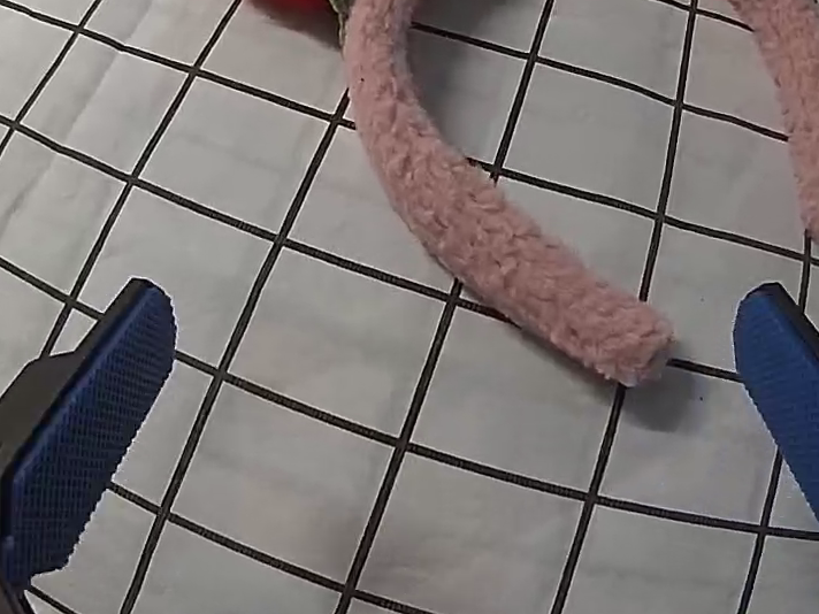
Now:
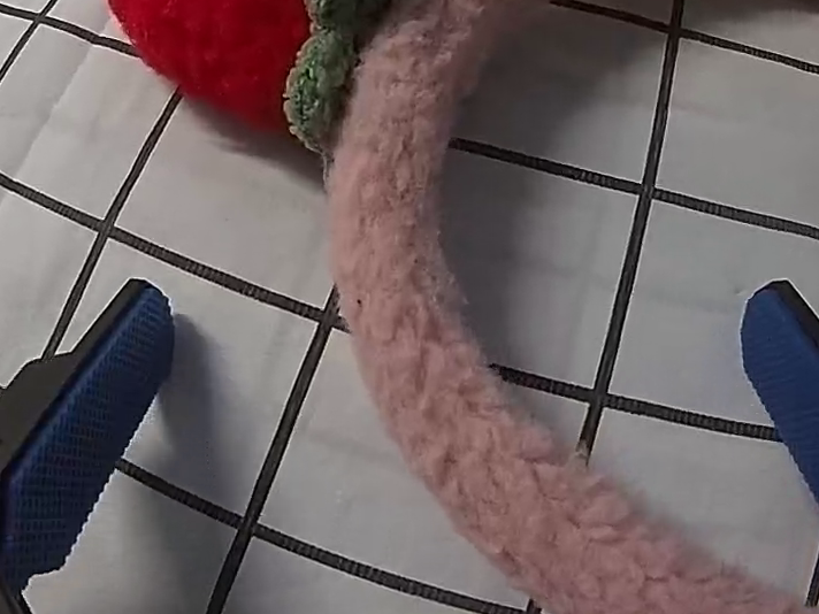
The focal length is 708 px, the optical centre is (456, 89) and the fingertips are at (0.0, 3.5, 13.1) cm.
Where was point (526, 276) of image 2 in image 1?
[456, 97]
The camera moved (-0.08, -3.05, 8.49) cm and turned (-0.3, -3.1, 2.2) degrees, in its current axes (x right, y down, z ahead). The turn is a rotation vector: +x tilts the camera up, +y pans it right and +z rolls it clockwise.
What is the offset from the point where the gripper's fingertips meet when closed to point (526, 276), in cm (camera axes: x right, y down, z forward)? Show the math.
Match in image 1: (456, 97)
Lens distortion: small
Corrected for the turn = (456, 97) rotated by (0.3, 3.1, -2.2) degrees = (495, 93)
Shift in y = 93 - 276 = -183 px
Pixels from centre = 93 - 89 = 4 px
Depth = (focal length * move down - pixels from centre * move ahead) / shift = (708 * (-3.05) - 4 * 8.49) / (-183) = (-2159.4 - 33.96) / (-183) = -2193.36 / (-183) = 12.0 cm
Right of the camera = (x - centre x) * depth / focal length = (526 - 456) * 12.0 / 708 = 1.2 cm
Down from the camera = (y - centre y) * depth / focal length = (276 - 89) * 12.0 / 708 = 3.2 cm
From the fingertips = (right, down, depth) - fingertips = (1.2, 3.2, 12.0) - (0.0, 3.5, 13.1) = (1.2, -0.3, -1.1) cm
Between the fingers? yes
